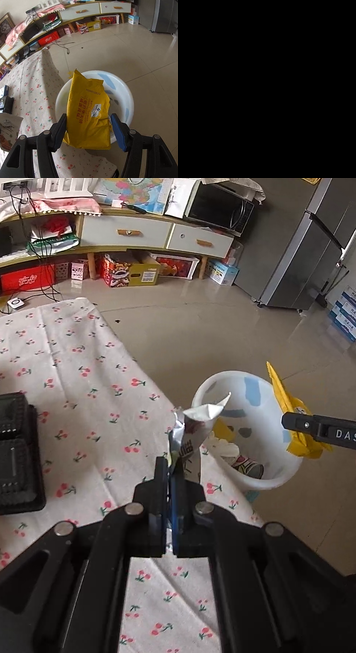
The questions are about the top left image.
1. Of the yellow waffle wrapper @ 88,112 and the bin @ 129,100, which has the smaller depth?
the yellow waffle wrapper
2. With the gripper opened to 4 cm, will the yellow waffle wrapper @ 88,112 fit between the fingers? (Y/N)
N
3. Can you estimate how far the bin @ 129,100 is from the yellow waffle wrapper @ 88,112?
about 11.0 cm
